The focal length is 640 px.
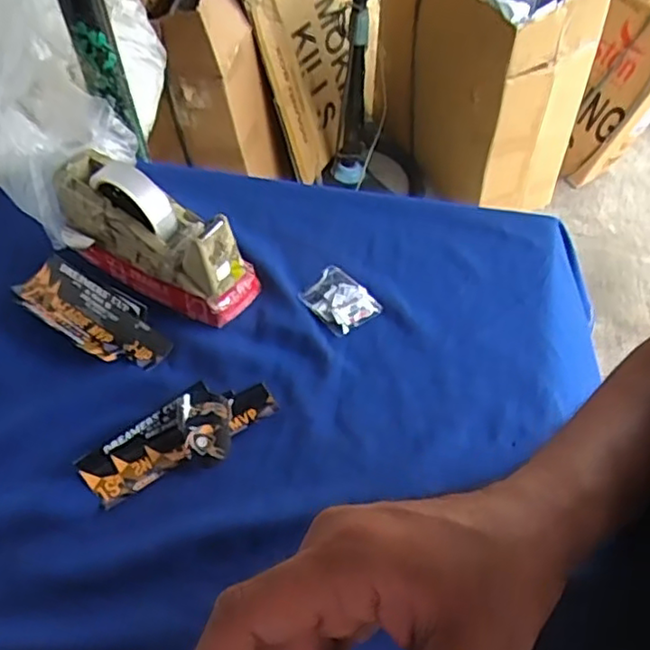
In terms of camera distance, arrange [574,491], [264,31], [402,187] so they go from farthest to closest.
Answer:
[402,187], [264,31], [574,491]

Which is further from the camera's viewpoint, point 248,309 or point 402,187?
point 402,187

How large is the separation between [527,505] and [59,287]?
58.9 cm

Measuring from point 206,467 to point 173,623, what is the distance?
0.438 feet

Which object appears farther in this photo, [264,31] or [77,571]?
[264,31]

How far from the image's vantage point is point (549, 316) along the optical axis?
0.677m

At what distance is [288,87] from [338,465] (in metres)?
1.275

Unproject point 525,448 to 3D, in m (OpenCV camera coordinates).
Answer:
(0.186, 0.115, 0.586)

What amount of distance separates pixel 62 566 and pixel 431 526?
39.4 centimetres

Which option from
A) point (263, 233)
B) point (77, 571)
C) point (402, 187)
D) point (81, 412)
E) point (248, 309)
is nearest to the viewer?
point (77, 571)

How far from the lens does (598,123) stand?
201.5 centimetres

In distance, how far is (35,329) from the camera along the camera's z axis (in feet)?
2.138

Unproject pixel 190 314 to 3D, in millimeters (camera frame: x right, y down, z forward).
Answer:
(-140, -9, 665)

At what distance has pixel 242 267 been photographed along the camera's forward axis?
661mm

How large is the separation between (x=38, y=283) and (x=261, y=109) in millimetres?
997

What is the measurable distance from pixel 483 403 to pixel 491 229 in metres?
0.227

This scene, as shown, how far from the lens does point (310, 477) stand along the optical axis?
1.836ft

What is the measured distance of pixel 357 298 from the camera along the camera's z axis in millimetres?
676

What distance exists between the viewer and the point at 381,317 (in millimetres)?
670

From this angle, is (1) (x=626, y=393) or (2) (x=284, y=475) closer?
(1) (x=626, y=393)

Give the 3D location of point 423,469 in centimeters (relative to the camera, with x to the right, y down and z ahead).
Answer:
(9.0, 13.2, 57.3)

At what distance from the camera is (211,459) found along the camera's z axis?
1.866ft

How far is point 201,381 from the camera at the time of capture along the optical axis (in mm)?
616
